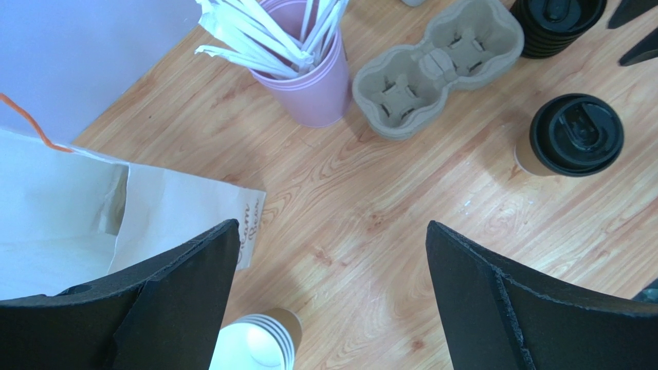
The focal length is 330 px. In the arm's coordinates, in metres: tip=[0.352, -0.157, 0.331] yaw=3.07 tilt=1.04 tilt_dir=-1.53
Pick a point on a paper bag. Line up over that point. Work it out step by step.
Paper bag: pixel (178, 208)
Where the gripper would land: (375, 236)
Offset right in the image ~ -0.159 m
Offset up in the image ~ 0.020 m
Image right, in the arm's axes = (cos(yaw), sin(yaw)) = (cos(3.07), sin(3.07)) = (-0.997, 0.072)
Image up, in the arm's axes = (-sin(yaw), cos(yaw)) = (-0.072, -0.997)
Move = offset right * image right + offset up * image up = -0.159 * (-0.997, 0.072) + 0.020 * (-0.072, -0.997) = (0.157, -0.031) m
Goal = tip + move = (0.352, -0.157) + (0.157, -0.031) = (0.509, -0.188) m
Distance to move = sqrt(0.157**2 + (-0.031)**2) = 0.160 m
Lined up before the move (within 0.02 m)? 0.160 >= 0.02, so no
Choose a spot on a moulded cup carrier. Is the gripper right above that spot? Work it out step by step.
Moulded cup carrier: pixel (437, 66)
Where the gripper would land: (375, 236)
Offset right in the image ~ 0.080 m
Offset up in the image ~ 0.207 m
Image right, in the arm's axes = (cos(yaw), sin(yaw)) = (cos(3.07), sin(3.07)) = (-0.997, 0.072)
Image up, in the arm's axes = (-sin(yaw), cos(yaw)) = (-0.072, -0.997)
Move = offset right * image right + offset up * image up = 0.080 * (-0.997, 0.072) + 0.207 * (-0.072, -0.997) = (-0.095, -0.201) m
Goal = tip + move = (0.352, -0.157) + (-0.095, -0.201) = (0.257, -0.358) m
Distance to move = sqrt((-0.095)**2 + (-0.201)**2) = 0.222 m
Lined up (within 0.02 m)? 0.222 >= 0.02, so no
